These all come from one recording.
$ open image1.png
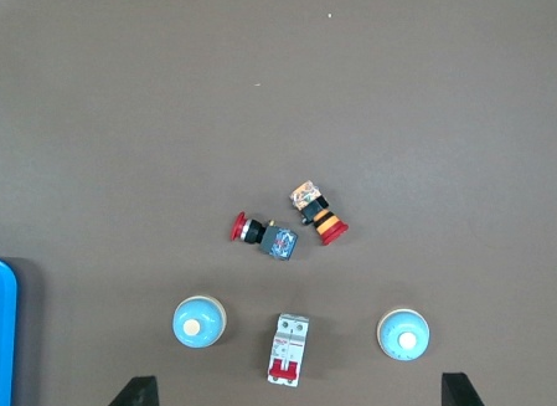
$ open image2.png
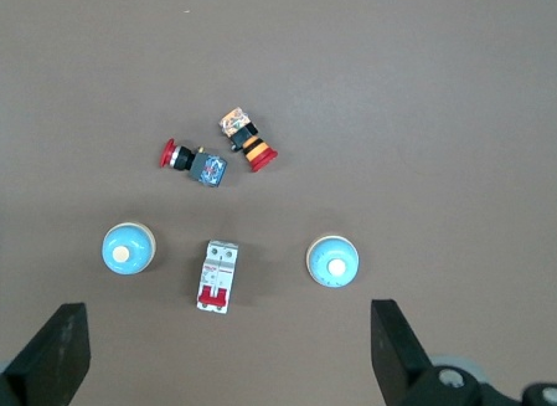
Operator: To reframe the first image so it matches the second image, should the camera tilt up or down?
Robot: down
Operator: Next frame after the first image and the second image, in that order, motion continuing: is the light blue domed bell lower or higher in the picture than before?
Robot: higher
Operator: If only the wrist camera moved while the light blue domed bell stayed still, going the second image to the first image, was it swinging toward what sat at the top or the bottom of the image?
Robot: the top
